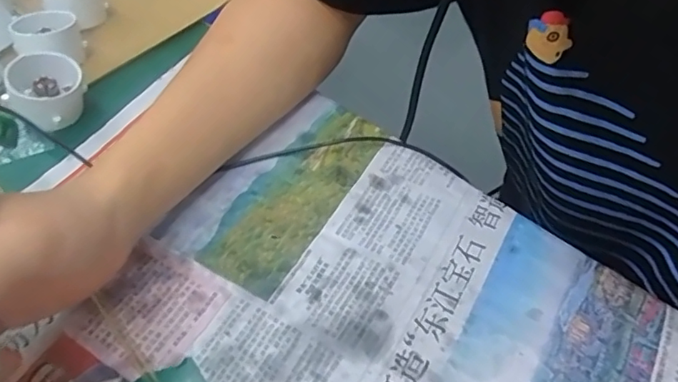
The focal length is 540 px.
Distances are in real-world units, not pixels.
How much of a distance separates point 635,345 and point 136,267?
0.890 ft

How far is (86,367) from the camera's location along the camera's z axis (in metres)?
0.293

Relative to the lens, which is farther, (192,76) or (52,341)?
(192,76)

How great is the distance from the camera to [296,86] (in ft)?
1.249

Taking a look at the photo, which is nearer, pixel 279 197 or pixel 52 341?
pixel 52 341

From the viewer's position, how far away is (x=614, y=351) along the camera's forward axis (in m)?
0.271

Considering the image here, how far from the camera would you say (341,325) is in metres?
0.293

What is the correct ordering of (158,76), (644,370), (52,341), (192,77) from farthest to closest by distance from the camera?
(158,76), (192,77), (52,341), (644,370)

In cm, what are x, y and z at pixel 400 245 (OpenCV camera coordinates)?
(3.6, 3.0, 32.1)

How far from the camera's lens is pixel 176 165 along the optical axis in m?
0.318

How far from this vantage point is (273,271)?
0.317 metres

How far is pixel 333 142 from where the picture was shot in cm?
37.3

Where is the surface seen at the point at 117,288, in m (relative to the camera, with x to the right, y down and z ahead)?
(-0.128, 0.055, 0.319)

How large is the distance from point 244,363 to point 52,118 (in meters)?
0.241

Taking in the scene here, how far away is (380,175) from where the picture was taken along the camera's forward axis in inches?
13.97

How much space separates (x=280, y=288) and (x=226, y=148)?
0.099 metres

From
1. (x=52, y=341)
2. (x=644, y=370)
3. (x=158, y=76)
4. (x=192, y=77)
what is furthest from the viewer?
(x=158, y=76)

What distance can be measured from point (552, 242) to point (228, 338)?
0.186 m

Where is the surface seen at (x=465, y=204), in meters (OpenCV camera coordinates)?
(0.077, 0.007, 0.333)

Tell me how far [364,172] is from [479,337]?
12.6cm

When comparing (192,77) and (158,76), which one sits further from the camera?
(158,76)

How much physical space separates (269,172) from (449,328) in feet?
0.503

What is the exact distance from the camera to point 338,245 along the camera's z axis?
0.325m
